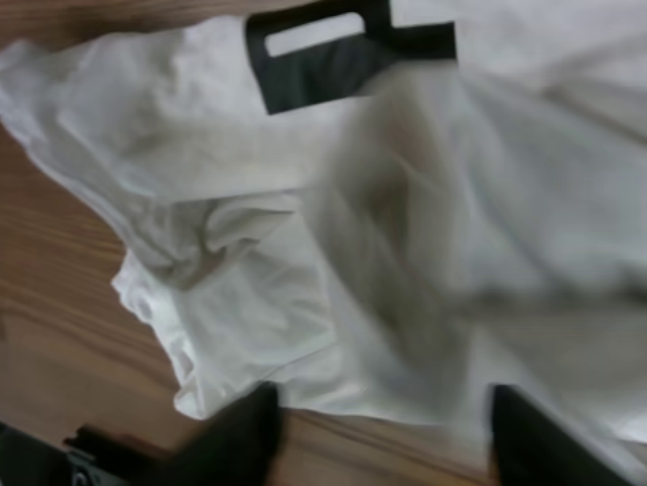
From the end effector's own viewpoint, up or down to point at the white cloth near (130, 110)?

Up.

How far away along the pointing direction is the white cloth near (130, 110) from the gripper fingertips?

140 mm.

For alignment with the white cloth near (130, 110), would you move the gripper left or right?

Left.

